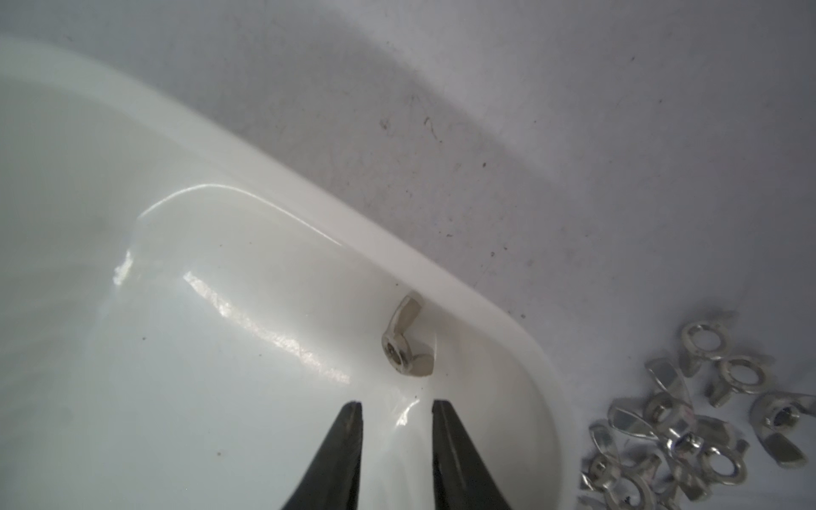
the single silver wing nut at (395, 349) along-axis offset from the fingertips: 32 mm
